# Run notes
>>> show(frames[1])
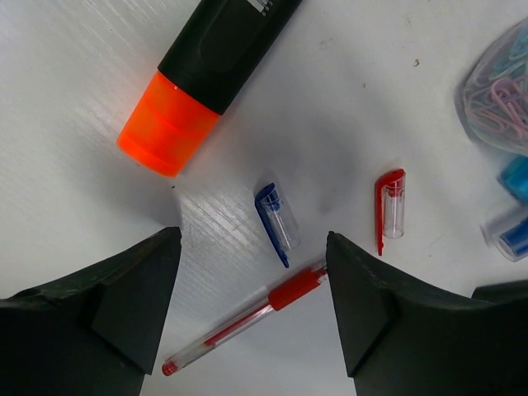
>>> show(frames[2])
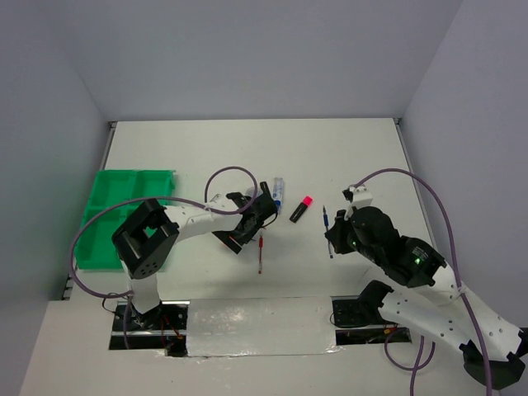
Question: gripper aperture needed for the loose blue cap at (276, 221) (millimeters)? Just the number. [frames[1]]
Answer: 14

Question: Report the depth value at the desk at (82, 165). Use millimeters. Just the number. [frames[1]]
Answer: 134

